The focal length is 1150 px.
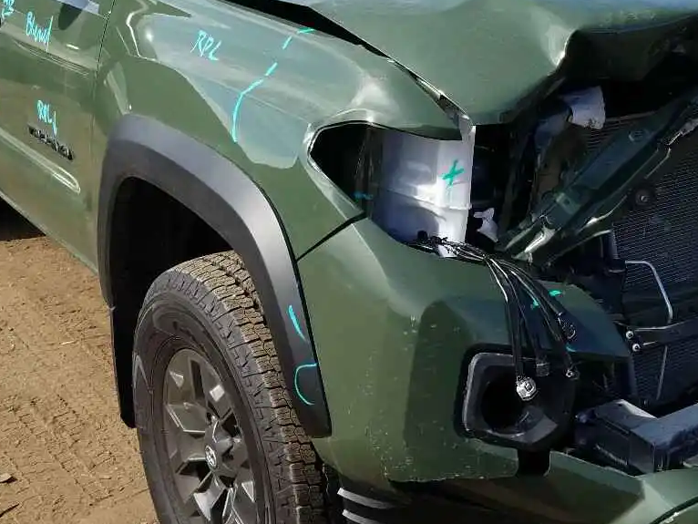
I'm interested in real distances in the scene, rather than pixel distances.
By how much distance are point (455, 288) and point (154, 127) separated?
3.27 feet

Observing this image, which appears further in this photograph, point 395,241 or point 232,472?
point 232,472

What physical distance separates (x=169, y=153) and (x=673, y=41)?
1.15m

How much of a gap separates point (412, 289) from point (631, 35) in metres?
0.70

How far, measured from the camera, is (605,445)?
7.31ft

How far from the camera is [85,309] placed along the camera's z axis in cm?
478

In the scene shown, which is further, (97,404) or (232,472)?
(97,404)

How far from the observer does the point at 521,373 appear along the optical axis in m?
2.08

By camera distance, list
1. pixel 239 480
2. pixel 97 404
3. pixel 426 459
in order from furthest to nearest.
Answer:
pixel 97 404, pixel 239 480, pixel 426 459

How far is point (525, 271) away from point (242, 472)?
853 millimetres

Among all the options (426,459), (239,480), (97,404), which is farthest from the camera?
(97,404)

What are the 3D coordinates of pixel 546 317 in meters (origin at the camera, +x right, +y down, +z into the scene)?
(0.36, 0.10, 2.11)

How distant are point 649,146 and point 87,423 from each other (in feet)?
7.27

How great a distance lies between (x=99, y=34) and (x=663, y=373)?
1.72 metres

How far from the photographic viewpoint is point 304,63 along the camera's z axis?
7.87 ft

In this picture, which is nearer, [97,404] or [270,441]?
[270,441]

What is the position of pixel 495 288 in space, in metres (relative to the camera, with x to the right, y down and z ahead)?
(0.27, 0.05, 2.12)

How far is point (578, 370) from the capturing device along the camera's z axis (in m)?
2.15

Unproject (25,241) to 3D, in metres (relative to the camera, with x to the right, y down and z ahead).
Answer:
(-1.52, -0.10, 5.60)

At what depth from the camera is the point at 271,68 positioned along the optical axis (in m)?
2.46

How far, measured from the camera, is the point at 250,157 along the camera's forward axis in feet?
7.95

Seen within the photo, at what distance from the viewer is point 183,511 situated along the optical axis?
9.51 feet

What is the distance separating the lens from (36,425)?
3.86 meters
